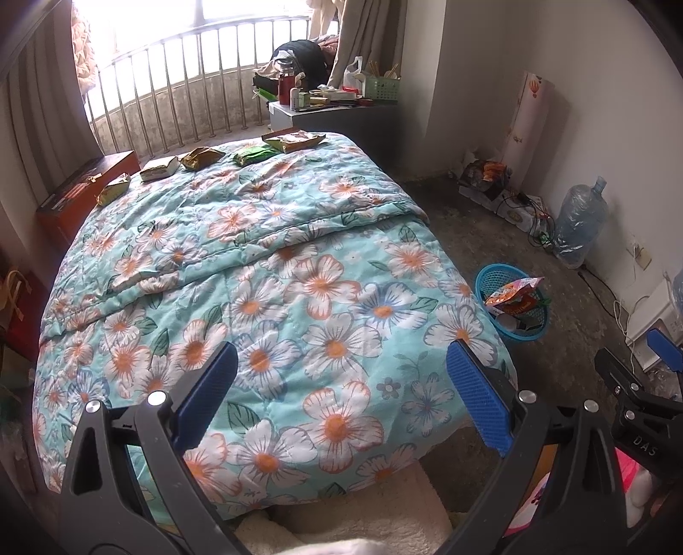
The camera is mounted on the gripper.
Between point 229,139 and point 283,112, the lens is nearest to point 283,112.
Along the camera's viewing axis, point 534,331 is 21.4 inches out.
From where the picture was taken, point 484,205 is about 49.0 inches away.
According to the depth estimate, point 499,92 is 44.2 inches from the camera.
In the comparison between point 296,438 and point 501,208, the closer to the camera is point 296,438.
